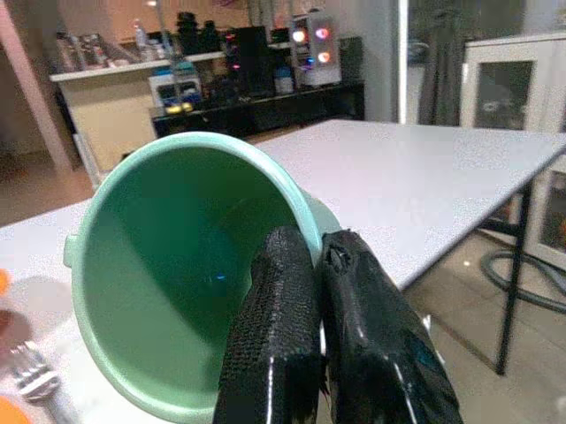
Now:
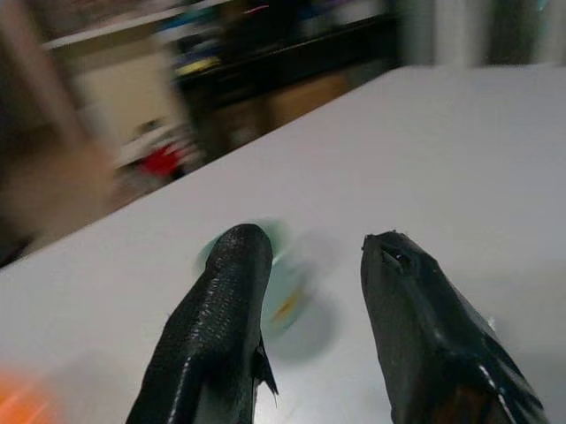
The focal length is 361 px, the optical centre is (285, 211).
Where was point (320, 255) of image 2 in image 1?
hidden
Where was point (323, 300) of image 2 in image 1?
hidden
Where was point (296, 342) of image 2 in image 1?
hidden
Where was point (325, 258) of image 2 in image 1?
hidden
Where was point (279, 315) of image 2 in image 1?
hidden
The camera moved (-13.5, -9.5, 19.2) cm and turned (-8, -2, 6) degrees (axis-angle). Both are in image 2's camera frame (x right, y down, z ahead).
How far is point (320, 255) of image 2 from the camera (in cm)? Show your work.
Match in image 1: hidden, so can't triangulate
Estimated depth ~ 38.6 cm
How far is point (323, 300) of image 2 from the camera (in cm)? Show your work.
Match in image 1: hidden, so can't triangulate
Estimated depth ~ 33.7 cm
